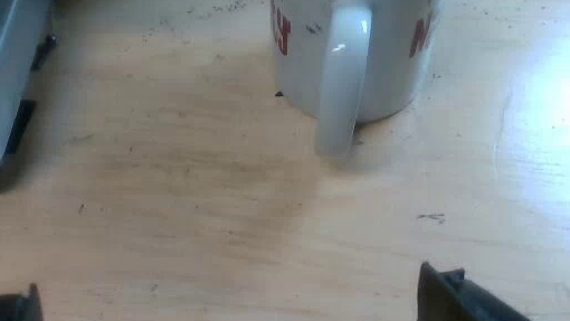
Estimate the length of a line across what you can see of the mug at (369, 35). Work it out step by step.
Real span ≈ 7.2 cm
Edge pixels: (273, 35), (433, 35)
Span in pixels = 433 − 273 = 160 px
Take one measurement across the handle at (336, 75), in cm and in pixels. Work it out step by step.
Real span ≈ 1.6 cm
Edge pixels: (322, 73), (363, 79)
Span in pixels = √((363 − 322)² + (79 − 73)²) = 41 px
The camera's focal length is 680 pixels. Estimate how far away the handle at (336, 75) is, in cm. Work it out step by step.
Depth = focal length × real span ÷ span in pixels = 680 × 1.6 ÷ 41 = 26.5 cm
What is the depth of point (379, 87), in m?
0.321
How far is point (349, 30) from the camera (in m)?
0.266
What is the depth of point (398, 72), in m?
0.319
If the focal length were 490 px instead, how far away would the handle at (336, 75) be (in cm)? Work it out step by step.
Depth = focal length × real span ÷ span in pixels = 490 × 1.6 ÷ 41 = 19.1 cm
